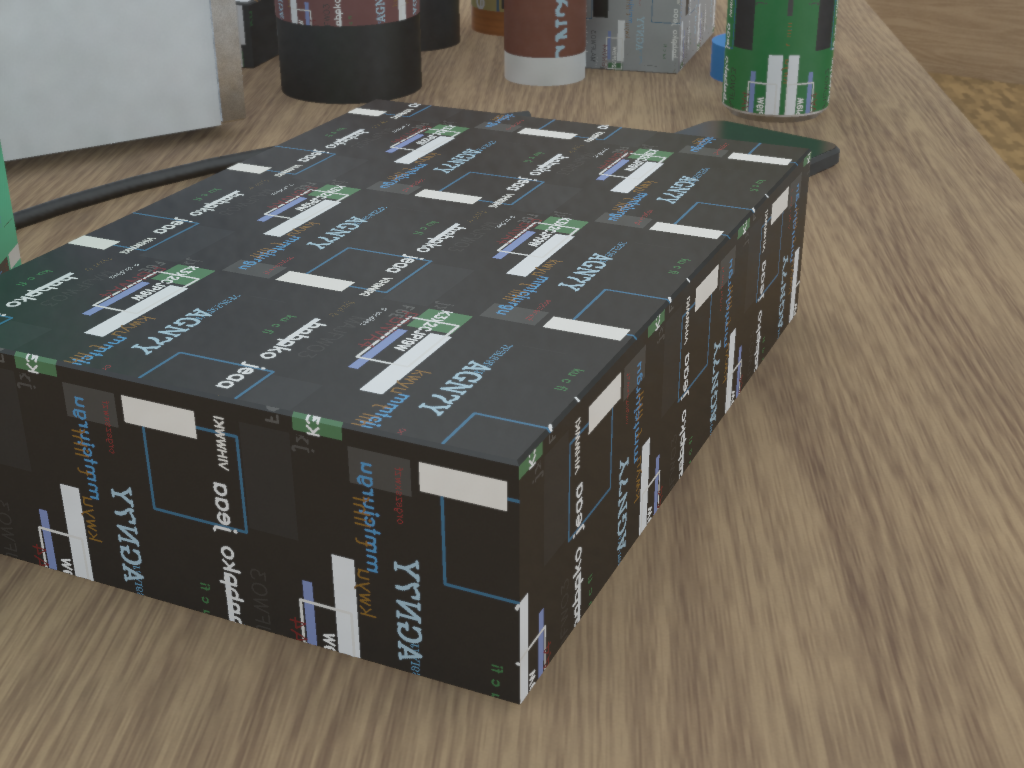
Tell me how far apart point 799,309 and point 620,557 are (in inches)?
6.77

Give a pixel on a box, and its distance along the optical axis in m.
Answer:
(395, 377), 0.294 m

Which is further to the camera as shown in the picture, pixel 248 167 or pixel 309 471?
pixel 248 167

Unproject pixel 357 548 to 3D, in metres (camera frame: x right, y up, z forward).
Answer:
(-0.032, -0.034, 0.287)

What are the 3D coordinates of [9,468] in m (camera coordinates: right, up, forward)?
(-0.117, -0.020, 0.324)

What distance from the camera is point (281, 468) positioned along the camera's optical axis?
0.287 meters

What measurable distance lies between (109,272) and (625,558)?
14.7cm

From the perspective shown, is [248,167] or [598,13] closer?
[248,167]

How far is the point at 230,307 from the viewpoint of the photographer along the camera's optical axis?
1.081 feet

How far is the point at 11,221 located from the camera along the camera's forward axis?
1.366ft

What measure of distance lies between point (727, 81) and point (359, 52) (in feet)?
0.613

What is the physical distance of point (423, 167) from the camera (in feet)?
1.407

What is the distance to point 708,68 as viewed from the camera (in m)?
0.789

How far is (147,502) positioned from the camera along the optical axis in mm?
308

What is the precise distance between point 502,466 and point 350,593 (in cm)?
5.3

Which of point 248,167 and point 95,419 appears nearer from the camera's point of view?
point 95,419

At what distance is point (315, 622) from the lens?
301 millimetres

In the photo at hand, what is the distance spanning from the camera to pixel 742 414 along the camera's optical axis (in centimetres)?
40.4
